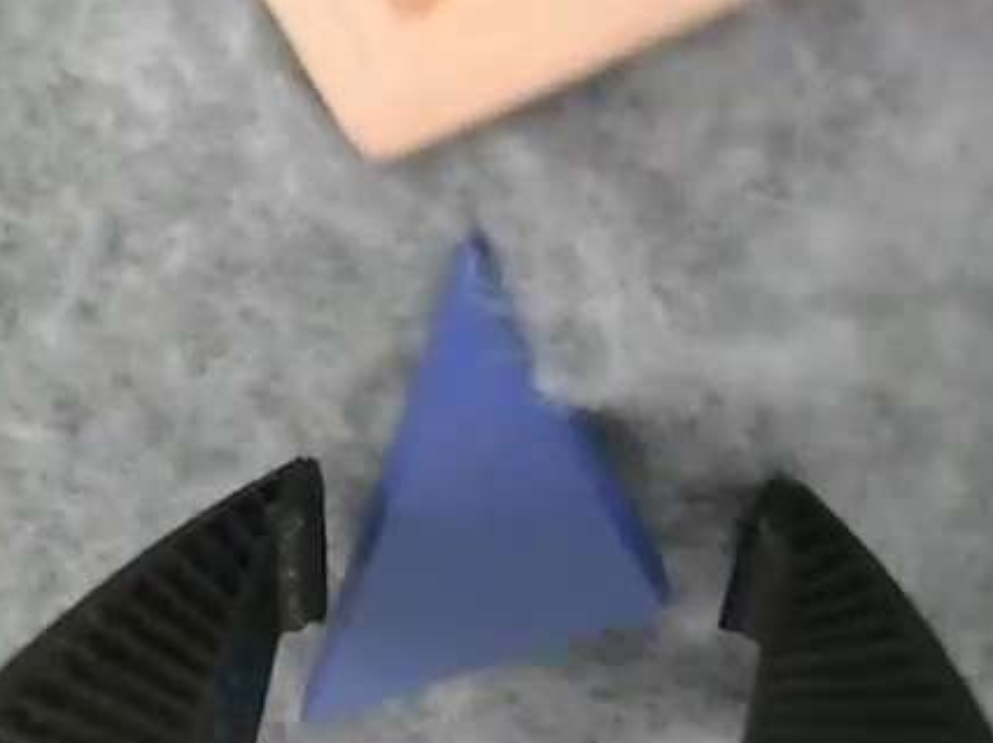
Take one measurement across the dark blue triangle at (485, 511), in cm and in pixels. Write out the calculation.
Actual size ≈ 3.3 cm
Edges: (381, 475), (666, 574)
Size in pixels = √((666 - 381)² + (574 - 475)²) = 302 px
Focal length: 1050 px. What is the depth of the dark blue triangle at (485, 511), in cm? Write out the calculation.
Depth = focal length · actual size / size in pixels = 1050 · 3.3 / 302 = 11.5 cm
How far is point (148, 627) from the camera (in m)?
0.10
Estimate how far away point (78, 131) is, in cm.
10.6
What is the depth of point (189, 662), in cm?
9.3
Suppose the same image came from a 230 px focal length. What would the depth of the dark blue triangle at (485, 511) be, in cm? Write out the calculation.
Depth = focal length · actual size / size in pixels = 230 · 3.3 / 302 = 2.5 cm
